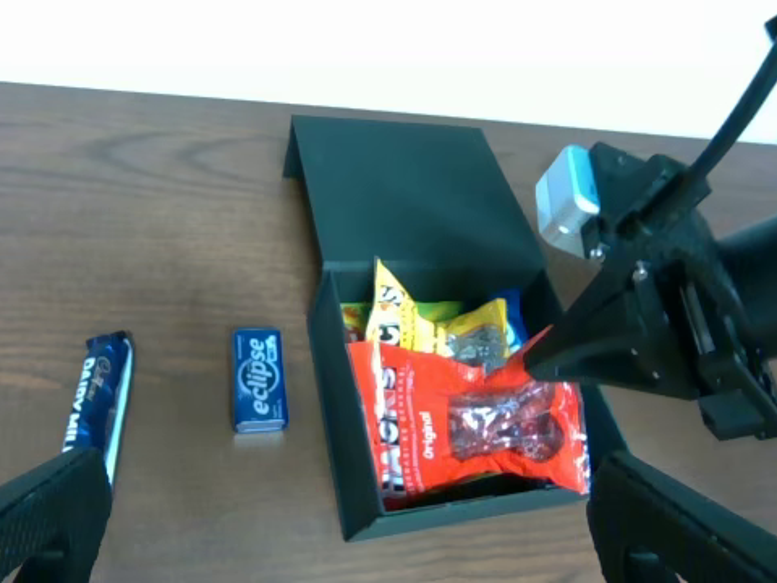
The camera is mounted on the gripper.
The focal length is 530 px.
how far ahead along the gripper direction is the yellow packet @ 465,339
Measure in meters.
0.287
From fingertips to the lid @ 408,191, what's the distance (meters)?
0.394
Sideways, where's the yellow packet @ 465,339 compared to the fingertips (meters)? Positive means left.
-0.095
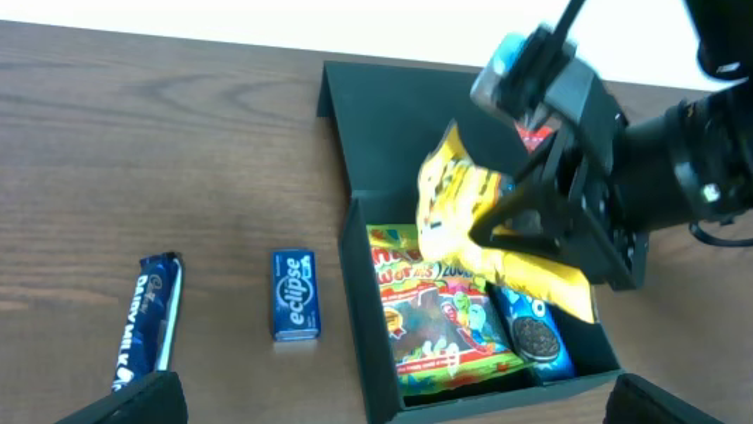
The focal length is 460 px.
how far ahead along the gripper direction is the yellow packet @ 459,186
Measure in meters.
0.221
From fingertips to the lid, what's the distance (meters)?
0.406
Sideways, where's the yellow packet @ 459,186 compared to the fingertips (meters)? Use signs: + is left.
-0.046
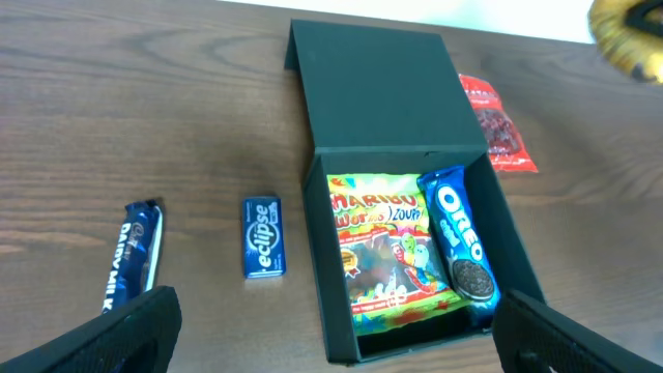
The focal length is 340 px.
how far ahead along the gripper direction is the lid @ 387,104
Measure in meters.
0.294
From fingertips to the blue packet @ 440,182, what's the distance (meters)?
0.317
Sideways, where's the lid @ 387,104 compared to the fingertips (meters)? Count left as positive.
-0.058
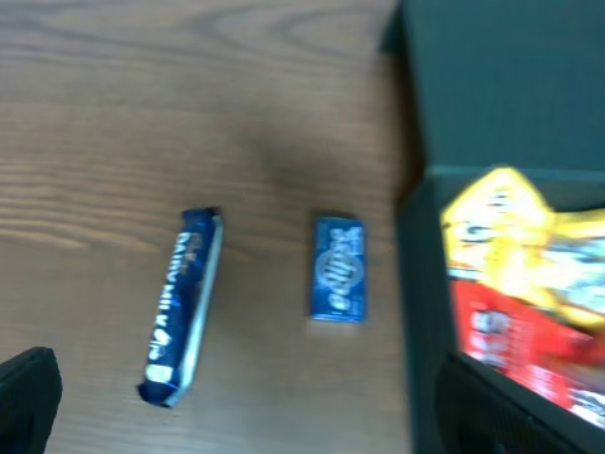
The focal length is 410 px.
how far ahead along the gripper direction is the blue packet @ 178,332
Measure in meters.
0.155
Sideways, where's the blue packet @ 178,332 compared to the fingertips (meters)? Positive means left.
0.046
